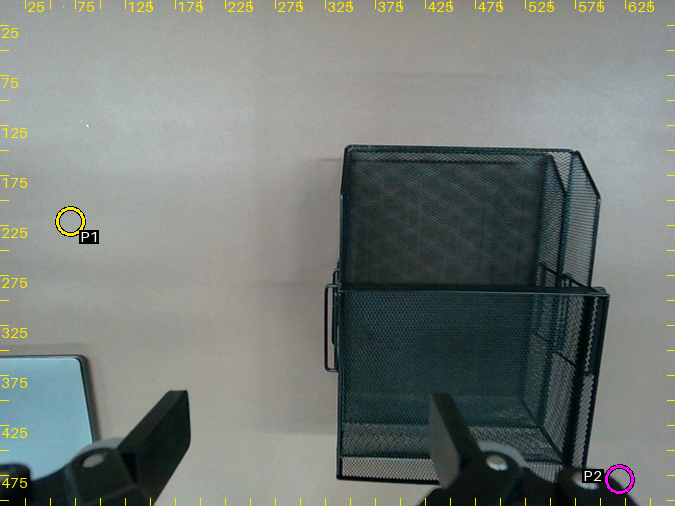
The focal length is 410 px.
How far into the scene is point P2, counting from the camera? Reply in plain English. Approximately 56.7 centimeters.
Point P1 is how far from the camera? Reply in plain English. Around 52.8 centimeters.
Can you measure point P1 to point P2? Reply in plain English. Estimated: 82.6 centimeters.
